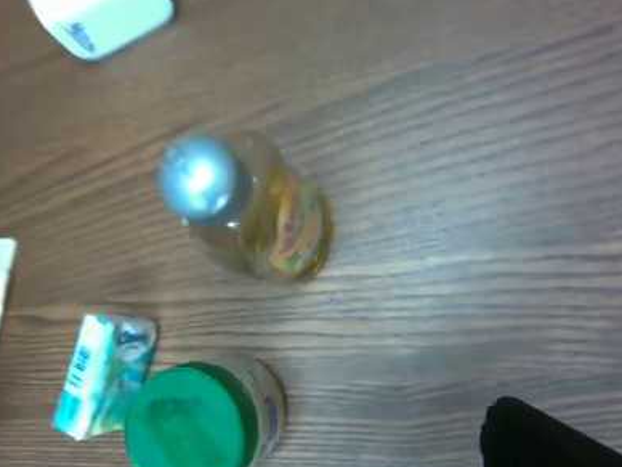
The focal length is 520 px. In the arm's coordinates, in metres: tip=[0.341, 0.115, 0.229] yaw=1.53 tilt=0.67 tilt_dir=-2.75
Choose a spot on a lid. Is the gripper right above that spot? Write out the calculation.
Lid: at (199, 162)
Where the gripper would land: (361, 349)
Error right in the image ≈ -0.038 m
Error up in the image ≈ 0.074 m
Image right, in the arm's axes = (cos(yaw), sin(yaw)) = (cos(1.53), sin(1.53)) = (0.041, 0.999)
Image up, in the arm's axes = (-sin(yaw), cos(yaw)) = (-0.999, 0.041)
Move = error right · image right + error up · image up = -0.038 · (0.041, 0.999) + 0.074 · (-0.999, 0.041) = (-0.075, -0.035) m
Goal = tip + move = (0.341, 0.115) + (-0.075, -0.035) = (0.266, 0.080) m
Distance to move = √((-0.075)² + (-0.035)²) = 0.083 m
Lined up (within 0.02 m)? 0.083 ≥ 0.02, so no
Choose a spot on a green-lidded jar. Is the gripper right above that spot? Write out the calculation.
Green-lidded jar: at (205, 414)
Where the gripper would land: (361, 349)
Error right in the image ≈ -0.068 m
Error up in the image ≈ -0.028 m
Image right, in the arm's axes = (cos(yaw), sin(yaw)) = (cos(1.53), sin(1.53)) = (0.041, 0.999)
Image up, in the arm's axes = (-sin(yaw), cos(yaw)) = (-0.999, 0.041)
Move = error right · image right + error up · image up = -0.068 · (0.041, 0.999) + (-0.028) · (-0.999, 0.041) = (0.025, -0.069) m
Goal = tip + move = (0.341, 0.115) + (0.025, -0.069) = (0.366, 0.046) m
Distance to move = √(0.025² + (-0.069)²) = 0.073 m
Lined up (within 0.02 m)? 0.073 ≥ 0.02, so no
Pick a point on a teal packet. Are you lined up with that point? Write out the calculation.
Teal packet: at (114, 352)
Where the gripper would land: (361, 349)
Error right in the image ≈ -0.144 m
Error up in the image ≈ -0.002 m
Image right, in the arm's axes = (cos(yaw), sin(yaw)) = (cos(1.53), sin(1.53)) = (0.041, 0.999)
Image up, in the arm's axes = (-sin(yaw), cos(yaw)) = (-0.999, 0.041)
Move = error right · image right + error up · image up = -0.144 · (0.041, 0.999) + (-0.002) · (-0.999, 0.041) = (-0.004, -0.144) m
Goal = tip + move = (0.341, 0.115) + (-0.004, -0.144) = (0.337, -0.029) m
Distance to move = √((-0.004)² + (-0.144)²) = 0.144 m
Lined up (within 0.02 m)? 0.144 ≥ 0.02, so no
